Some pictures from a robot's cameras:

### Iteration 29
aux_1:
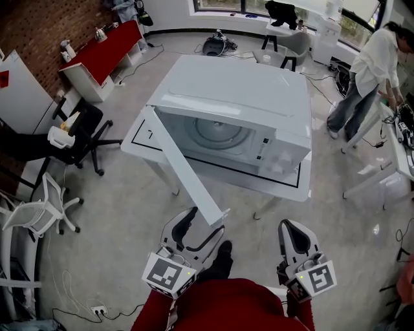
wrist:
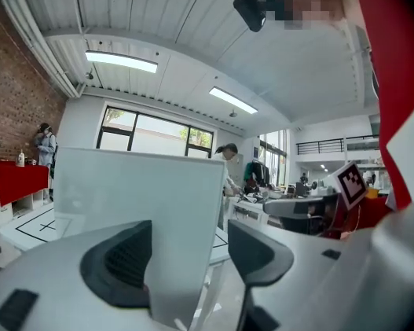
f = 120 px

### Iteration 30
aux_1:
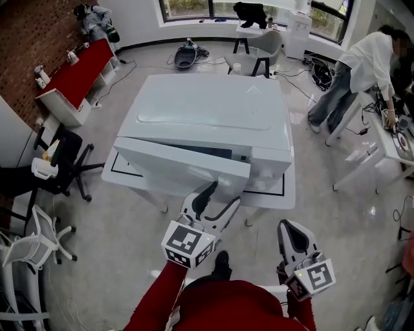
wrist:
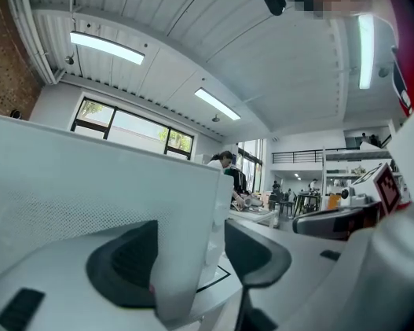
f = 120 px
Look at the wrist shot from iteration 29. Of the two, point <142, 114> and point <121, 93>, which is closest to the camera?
Point <121, 93>.
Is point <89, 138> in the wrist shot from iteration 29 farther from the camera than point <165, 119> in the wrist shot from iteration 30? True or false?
False.
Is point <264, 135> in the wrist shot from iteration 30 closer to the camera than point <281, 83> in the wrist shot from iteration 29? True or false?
False.
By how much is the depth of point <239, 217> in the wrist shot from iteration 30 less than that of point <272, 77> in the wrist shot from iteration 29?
71 centimetres.
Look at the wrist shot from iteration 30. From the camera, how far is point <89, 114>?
192 centimetres.
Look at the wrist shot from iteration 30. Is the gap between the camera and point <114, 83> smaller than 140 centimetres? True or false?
False.
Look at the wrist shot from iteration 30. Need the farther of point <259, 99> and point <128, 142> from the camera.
Point <128, 142>.
